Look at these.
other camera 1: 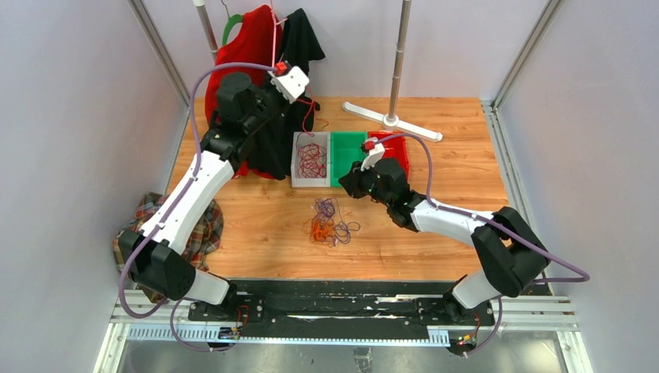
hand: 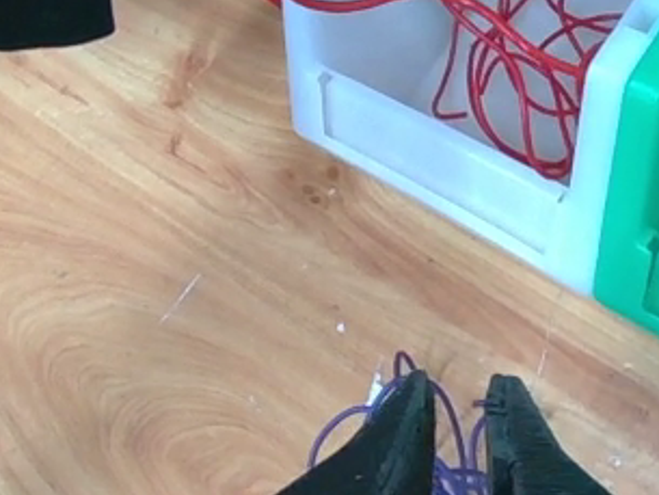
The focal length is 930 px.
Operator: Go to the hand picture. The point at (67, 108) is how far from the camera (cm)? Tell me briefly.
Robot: Maybe 42.7 centimeters.
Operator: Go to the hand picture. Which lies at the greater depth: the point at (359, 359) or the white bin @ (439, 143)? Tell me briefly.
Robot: My answer is the point at (359, 359).
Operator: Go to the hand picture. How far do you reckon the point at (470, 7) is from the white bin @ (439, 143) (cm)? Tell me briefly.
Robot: Estimated: 6.1 centimeters.
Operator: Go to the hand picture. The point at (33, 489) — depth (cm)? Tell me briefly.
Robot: 36.2 centimeters from the camera.
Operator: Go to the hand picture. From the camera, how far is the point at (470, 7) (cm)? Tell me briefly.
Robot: About 30.1 centimeters from the camera.
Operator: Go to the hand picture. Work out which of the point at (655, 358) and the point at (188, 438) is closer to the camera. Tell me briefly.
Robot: The point at (655, 358) is closest.
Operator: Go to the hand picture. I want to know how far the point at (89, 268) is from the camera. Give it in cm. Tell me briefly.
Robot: I'd say 38.7 centimeters.
